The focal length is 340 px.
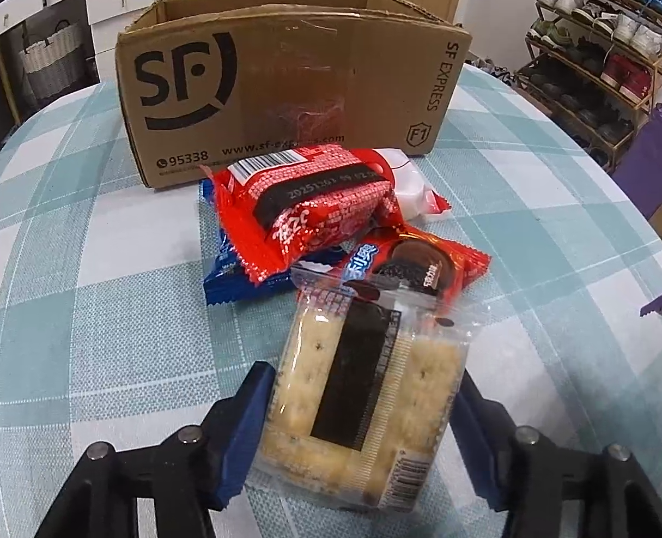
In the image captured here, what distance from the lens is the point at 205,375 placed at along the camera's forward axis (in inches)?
6.23

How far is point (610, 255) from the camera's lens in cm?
24.8

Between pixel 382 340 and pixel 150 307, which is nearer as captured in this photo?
pixel 382 340

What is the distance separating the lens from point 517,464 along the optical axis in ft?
0.202

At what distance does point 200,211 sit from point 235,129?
0.063 metres

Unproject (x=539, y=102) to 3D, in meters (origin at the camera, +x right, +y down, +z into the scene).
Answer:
(1.209, -1.013, 1.532)

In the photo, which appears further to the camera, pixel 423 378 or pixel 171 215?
pixel 171 215

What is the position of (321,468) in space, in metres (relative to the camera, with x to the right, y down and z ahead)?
(-0.004, 0.064, 0.095)

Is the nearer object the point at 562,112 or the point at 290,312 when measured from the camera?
the point at 290,312

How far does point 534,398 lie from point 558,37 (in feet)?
7.063

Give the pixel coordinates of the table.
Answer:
[68,320]

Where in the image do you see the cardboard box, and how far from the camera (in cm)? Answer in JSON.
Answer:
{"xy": [286, 81], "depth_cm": 19.7}

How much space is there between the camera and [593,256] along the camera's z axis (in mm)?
243

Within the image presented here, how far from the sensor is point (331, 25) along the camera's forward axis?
0.171 meters

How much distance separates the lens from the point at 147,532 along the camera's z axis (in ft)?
0.338

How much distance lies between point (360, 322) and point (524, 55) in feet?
9.650

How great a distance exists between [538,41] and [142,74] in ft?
7.233

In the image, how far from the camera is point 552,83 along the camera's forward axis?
1.484 metres

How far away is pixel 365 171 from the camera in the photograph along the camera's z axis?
6.40 inches

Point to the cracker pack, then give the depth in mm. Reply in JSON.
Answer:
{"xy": [363, 391], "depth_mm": 100}
